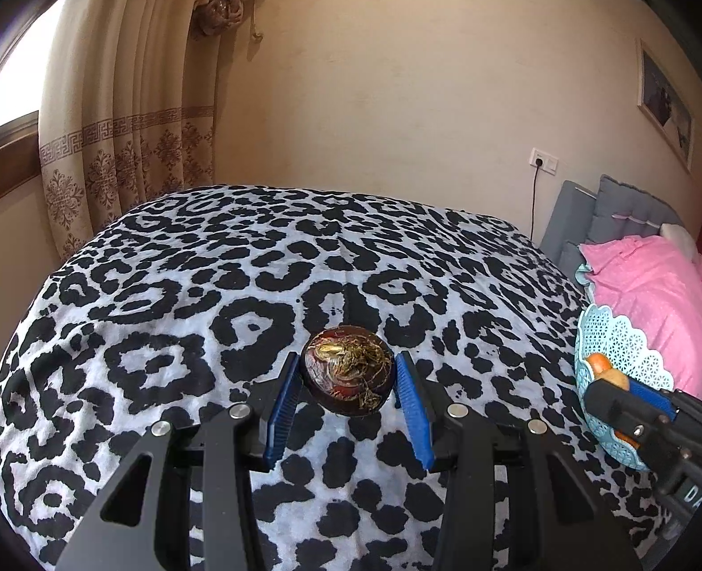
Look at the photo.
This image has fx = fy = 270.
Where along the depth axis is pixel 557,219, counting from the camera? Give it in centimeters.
108.9 centimeters
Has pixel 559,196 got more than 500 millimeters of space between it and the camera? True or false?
True
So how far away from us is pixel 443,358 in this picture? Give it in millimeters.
216 millimeters
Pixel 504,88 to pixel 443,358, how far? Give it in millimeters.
1260 millimeters
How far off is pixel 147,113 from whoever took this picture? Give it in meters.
0.536 meters
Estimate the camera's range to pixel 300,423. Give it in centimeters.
15.6 centimeters
